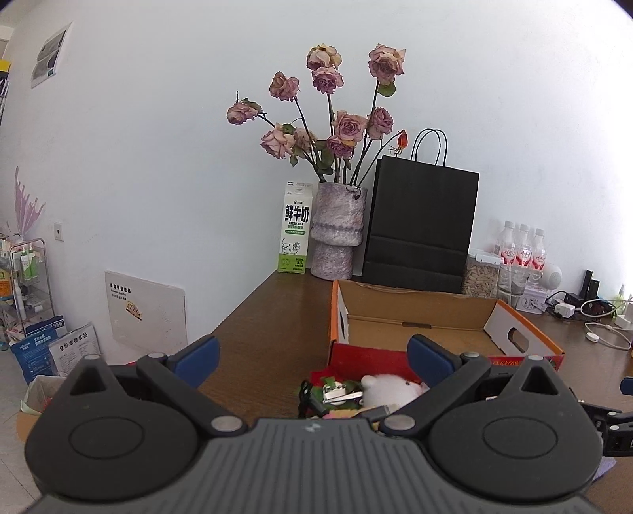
Q1. Of pixel 93,324 and pixel 214,129, which has the smaller depth?
A1. I'd say pixel 214,129.

Q2. Would you say pixel 263,123 lies more than 540 millimeters from where the camera is?
A2. Yes.

Q3. Does the camera see pixel 185,265 from a shorter distance than pixel 137,353?
A3. Yes.

Q4. Where along the depth axis is pixel 472,284, counting from the camera in millimeters?
A4. Somewhere near 681 millimeters.

Q5. Depth to pixel 75,154, please. Measure in millimeters.
A5. 907 millimeters, roughly.

Q6. Calculate the distance from pixel 214,129 to pixel 137,353. Measure in millimeters.
A6. Just about 947 millimeters.

